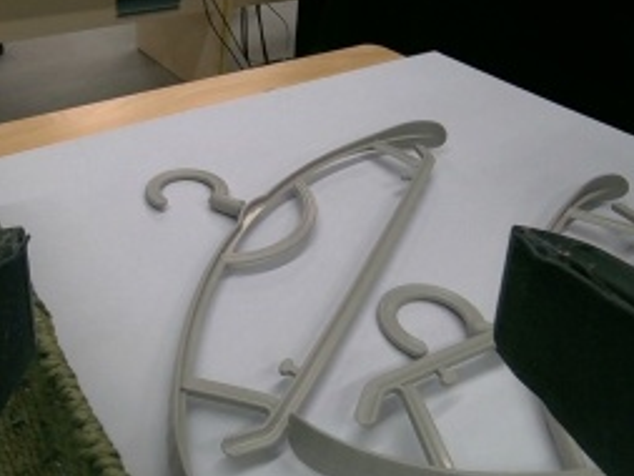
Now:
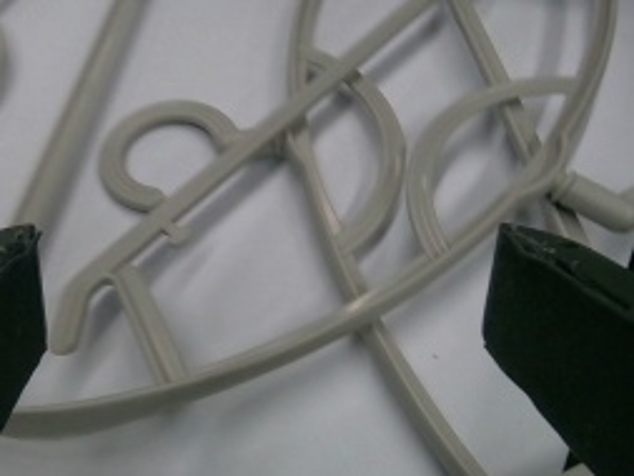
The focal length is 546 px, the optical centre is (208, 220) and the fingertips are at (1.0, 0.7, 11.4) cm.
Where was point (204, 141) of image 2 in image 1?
[457, 323]
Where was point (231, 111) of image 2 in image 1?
[480, 308]
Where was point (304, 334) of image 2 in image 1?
out of view
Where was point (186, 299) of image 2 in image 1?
[444, 421]
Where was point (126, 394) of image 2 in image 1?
[408, 462]
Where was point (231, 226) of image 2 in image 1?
[475, 387]
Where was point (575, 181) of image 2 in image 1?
out of view
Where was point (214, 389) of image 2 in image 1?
out of view
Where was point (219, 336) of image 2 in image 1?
[473, 455]
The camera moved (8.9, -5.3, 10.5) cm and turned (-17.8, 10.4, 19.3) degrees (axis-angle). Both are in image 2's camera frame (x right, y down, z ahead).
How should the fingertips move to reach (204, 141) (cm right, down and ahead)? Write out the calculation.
In image 1: (457, 323)
Lens distortion: small
With the camera's turn undone = (457, 323) rotated by (17.8, -10.4, -19.3) degrees = (339, 86)
Shift in x = 339 - 204 = 135 px
Pixels from centre = 339 - 208 = 131 px
Depth = (focal length * move right - pixels from centre * move ahead) / shift = (546 * 8.9 - 131 * 10.5) / 135 = (4859.4 - 1375.5) / 135 = 3483.9 / 135 = 25.8 cm
Right of the camera = (x - centre x) * depth / focal length = (204 - 208) * 25.8 / 546 = -0.2 cm
Down from the camera = (y - centre y) * depth / focal length = (141 - 220) * 25.8 / 546 = -3.7 cm
Offset = (right, down, depth) - fingertips = (-0.2, -3.7, 25.8) - (1.0, 0.7, 11.4) = (-1.2, -4.4, 14.4) cm
Between the fingers? no
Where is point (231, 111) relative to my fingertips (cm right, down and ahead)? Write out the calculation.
In image 1: (480, 308)
Lens distortion: small
With the camera's turn undone = (480, 308) rotated by (17.8, -10.4, -19.3) degrees = (356, 65)
Shift in x = 356 - 231 = 125 px
Pixels from centre = 356 - 208 = 148 px
Depth = (focal length * move right - pixels from centre * move ahead) / shift = (546 * 8.9 - 148 * 10.5) / 125 = (4859.4 - 1554) / 125 = 3305.4 / 125 = 26.4 cm
Right of the camera = (x - centre x) * depth / focal length = (231 - 208) * 26.4 / 546 = 1.1 cm
Down from the camera = (y - centre y) * depth / focal length = (111 - 220) * 26.4 / 546 = -5.3 cm
Offset = (right, down, depth) - fingertips = (1.1, -5.3, 26.4) - (1.0, 0.7, 11.4) = (0.1, -6.0, 15.0) cm
Between the fingers? no
